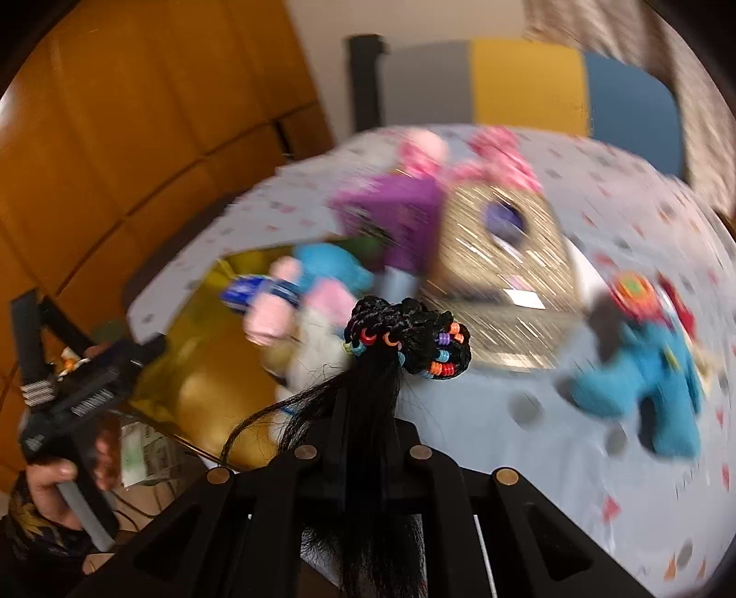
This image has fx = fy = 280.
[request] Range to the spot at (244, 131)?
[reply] Approximately 36.5 inches.
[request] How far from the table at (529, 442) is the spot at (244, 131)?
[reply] Approximately 52.6 inches.
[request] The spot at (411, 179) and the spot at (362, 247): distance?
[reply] Approximately 4.2 inches.
